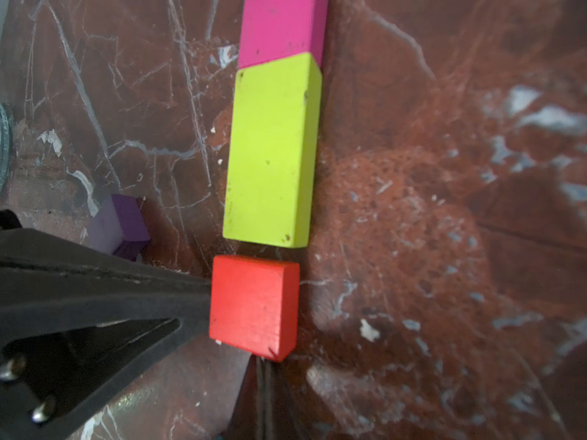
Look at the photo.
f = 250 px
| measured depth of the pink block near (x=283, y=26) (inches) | 3 |
